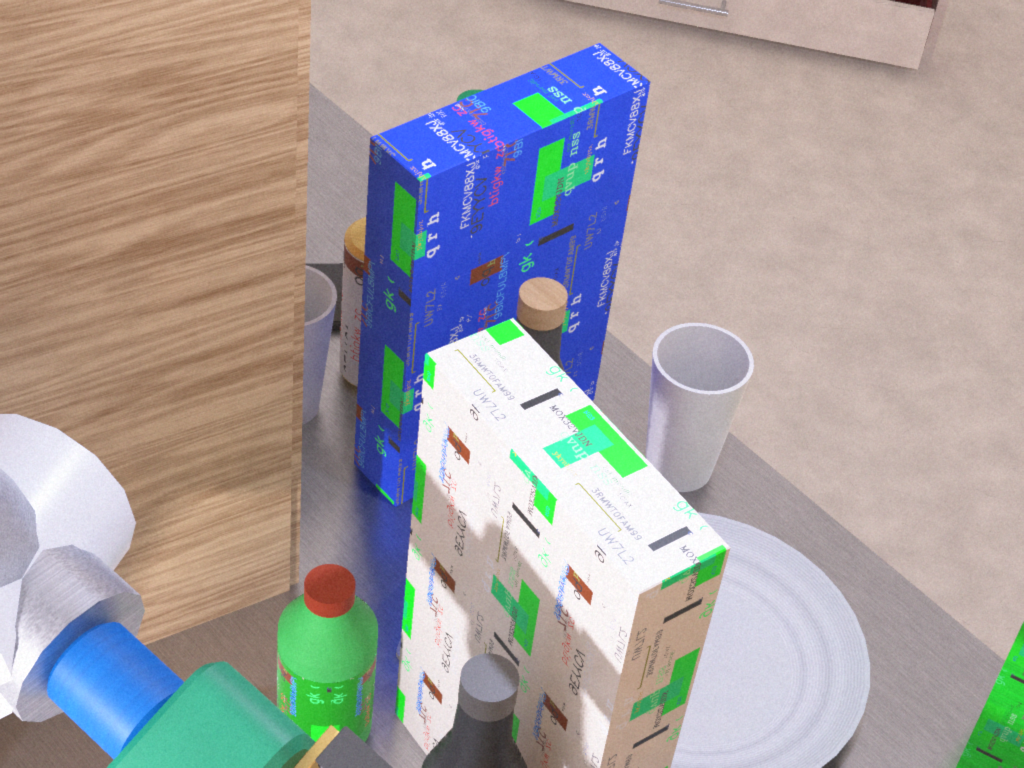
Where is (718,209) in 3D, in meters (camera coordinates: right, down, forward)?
(0.305, -0.258, 2.778)

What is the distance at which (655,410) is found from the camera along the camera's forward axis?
1318 mm

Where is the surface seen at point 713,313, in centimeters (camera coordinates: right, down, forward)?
(28.0, -9.8, 261.5)

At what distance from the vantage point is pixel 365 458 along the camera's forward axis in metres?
1.333

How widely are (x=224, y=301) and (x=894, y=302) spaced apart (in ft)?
5.790

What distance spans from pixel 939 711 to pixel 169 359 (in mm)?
561

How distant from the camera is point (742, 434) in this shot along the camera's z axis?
2454 mm

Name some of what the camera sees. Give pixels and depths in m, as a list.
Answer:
- bottle (327, 655): 1.104 m

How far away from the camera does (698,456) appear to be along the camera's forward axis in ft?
4.367

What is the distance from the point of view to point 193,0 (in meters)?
0.903

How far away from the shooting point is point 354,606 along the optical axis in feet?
3.641

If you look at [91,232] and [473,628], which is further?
[473,628]

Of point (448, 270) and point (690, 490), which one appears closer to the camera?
point (448, 270)

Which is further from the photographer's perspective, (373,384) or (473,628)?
(373,384)

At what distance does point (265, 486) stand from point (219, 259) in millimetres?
202

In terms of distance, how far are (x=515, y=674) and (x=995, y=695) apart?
1.132ft

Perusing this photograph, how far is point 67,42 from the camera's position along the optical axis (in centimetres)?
88.1

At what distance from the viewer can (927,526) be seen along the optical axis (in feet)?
7.775
